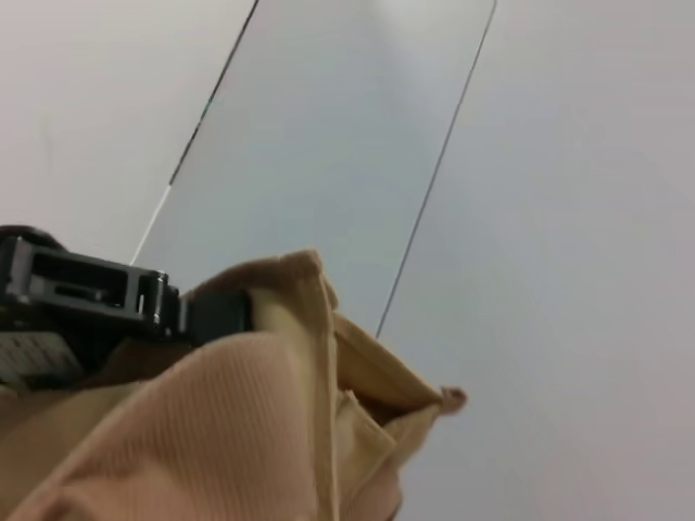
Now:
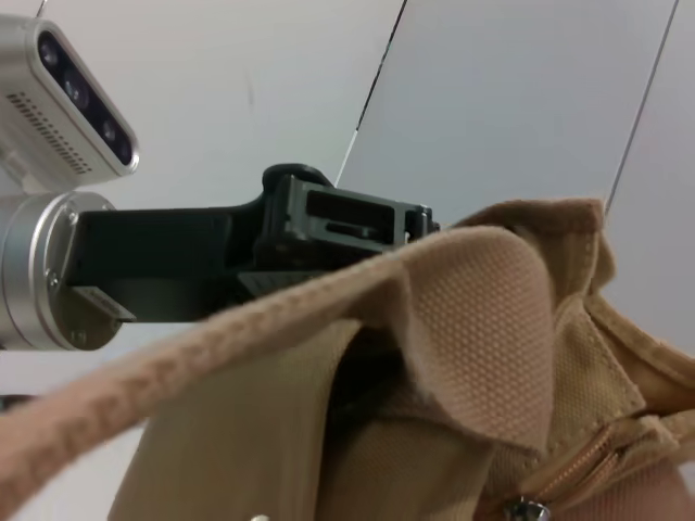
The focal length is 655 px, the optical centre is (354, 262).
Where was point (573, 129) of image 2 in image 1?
[366, 219]
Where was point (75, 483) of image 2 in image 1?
out of view
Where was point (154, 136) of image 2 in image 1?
out of view
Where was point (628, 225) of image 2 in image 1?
[407, 308]
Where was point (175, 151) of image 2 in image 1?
out of view
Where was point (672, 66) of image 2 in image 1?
[447, 173]
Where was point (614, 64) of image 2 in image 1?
[401, 165]
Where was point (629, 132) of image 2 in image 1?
[411, 226]
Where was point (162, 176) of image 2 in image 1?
out of view
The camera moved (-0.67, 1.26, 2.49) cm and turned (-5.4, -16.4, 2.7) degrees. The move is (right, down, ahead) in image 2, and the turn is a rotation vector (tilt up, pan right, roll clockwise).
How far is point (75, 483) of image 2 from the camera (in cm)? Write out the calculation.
In image 1: out of view, so can't triangulate
Depth by eye ≈ 58.9 cm
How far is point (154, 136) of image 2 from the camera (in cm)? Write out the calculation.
In image 1: out of view, so can't triangulate
Depth by eye ≈ 75.9 cm
